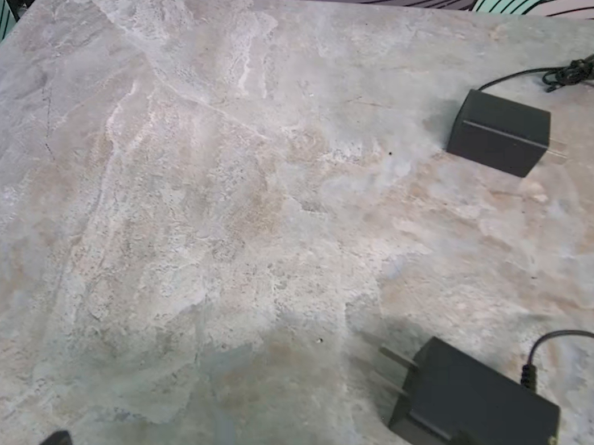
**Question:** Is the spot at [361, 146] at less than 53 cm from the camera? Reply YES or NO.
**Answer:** YES

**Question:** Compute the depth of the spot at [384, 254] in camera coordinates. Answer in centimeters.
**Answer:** I'd say 21.3 cm.

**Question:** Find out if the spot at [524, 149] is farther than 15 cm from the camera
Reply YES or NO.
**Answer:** YES

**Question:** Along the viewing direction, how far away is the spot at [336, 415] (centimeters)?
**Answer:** It's 16.4 cm away.

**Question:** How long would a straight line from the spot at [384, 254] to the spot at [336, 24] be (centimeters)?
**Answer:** Just about 22.2 cm.

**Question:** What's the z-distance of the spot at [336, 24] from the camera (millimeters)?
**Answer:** That's 343 mm.

